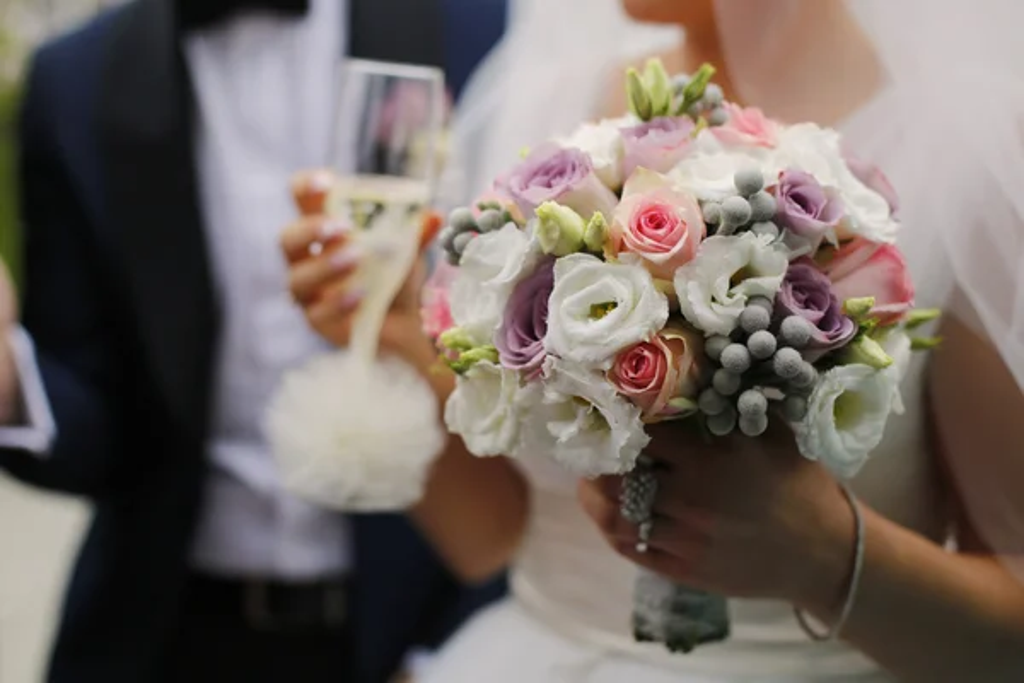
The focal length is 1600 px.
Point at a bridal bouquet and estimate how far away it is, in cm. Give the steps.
Position in the image: (678, 287)
Edge pixels: (432, 313), (903, 267)
Size in pixels = sqrt((903 - 432)**2 + (313 - 267)**2) = 473 px
Physical size ~ 19.9 cm
Depth = focal length * physical size / size in pixels = 1600 * 19.9 / 473 = 67.3 cm
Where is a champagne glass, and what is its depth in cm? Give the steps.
Position in the image: (384, 176)
Edge pixels: (367, 364), (391, 64)
Size in pixels = sqrt((391 - 367)**2 + (364 - 64)**2) = 301 px
Physical size ~ 16.9 cm
Depth = focal length * physical size / size in pixels = 1600 * 16.9 / 301 = 89.8 cm
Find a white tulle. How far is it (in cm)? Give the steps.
Position in the image: (355, 434)
Edge pixels: (267, 419), (439, 451)
Size in pixels = sqrt((439 - 267)**2 + (451 - 419)**2) = 175 px
Physical size ~ 9.7 cm
Depth = focal length * physical size / size in pixels = 1600 * 9.7 / 175 = 88.7 cm
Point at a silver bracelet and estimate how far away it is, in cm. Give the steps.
Position in the image: (852, 579)
Edge pixels: (823, 641), (859, 502)
Size in pixels = sqrt((859 - 823)**2 + (641 - 502)**2) = 144 px
Physical size ~ 6.8 cm
Depth = focal length * physical size / size in pixels = 1600 * 6.8 / 144 = 75.6 cm
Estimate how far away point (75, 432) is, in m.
1.091
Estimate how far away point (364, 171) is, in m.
0.900
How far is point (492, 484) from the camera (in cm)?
95.6
